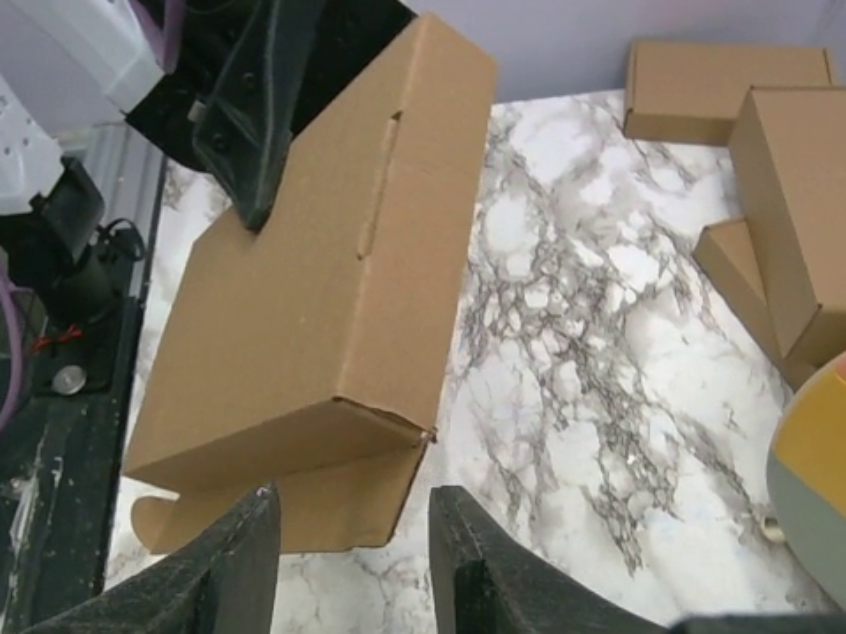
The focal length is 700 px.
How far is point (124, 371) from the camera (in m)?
0.610
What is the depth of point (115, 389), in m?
0.600
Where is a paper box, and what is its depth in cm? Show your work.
Location: (723, 253)
Edge pixels: (713, 225), (788, 384)
Apparent size = sqrt((788 - 713)^2 + (384 - 225)^2) = 176 px
True size: about 15.2 cm
Depth = focal length * true size / apparent size = 700 * 15.2 / 176 = 60.5 cm
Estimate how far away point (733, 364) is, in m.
0.561
